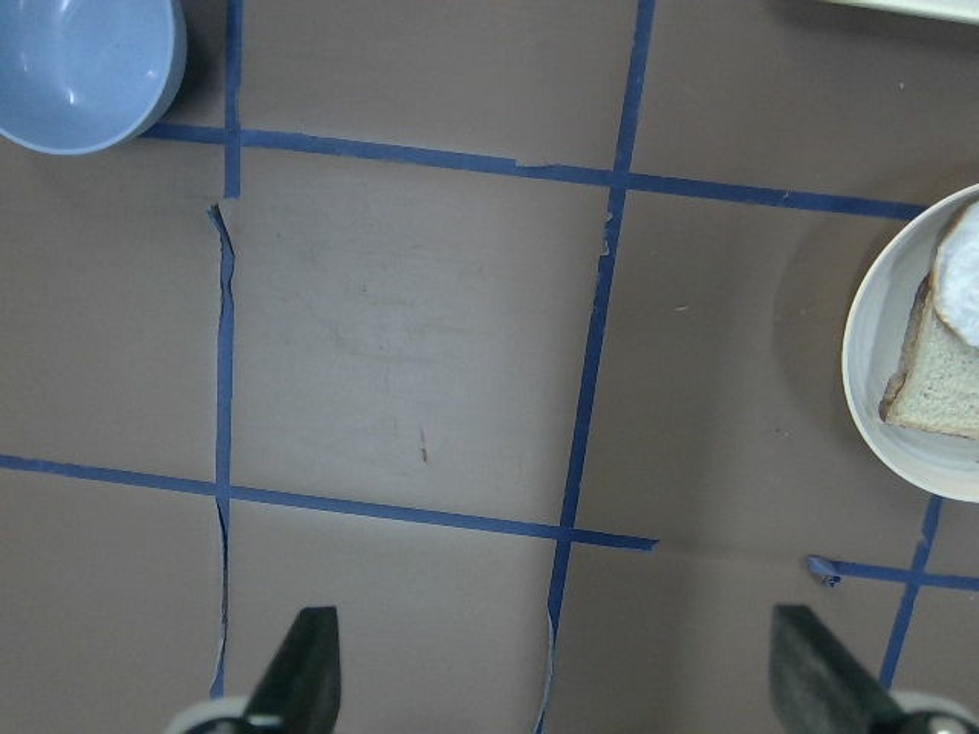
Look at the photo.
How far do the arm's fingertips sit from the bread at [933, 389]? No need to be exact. About 15 in.
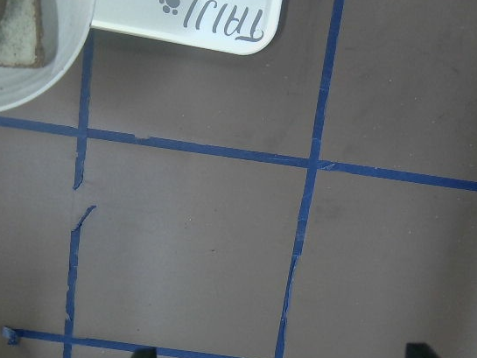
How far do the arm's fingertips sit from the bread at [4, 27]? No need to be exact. About 14 in.
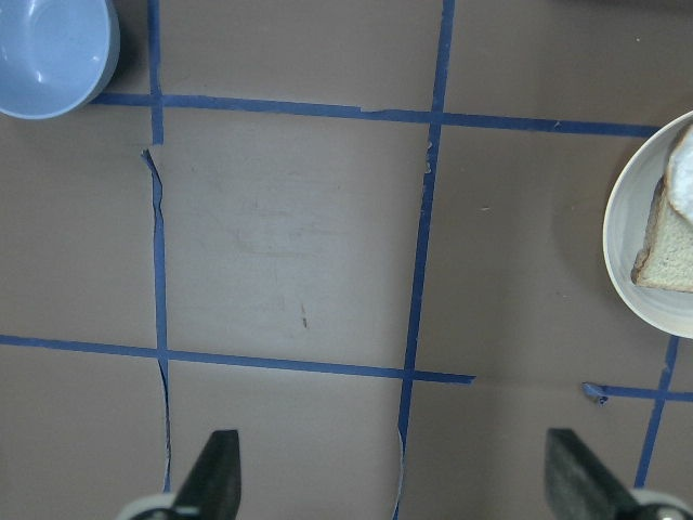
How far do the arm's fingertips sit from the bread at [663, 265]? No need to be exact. About 15 in.
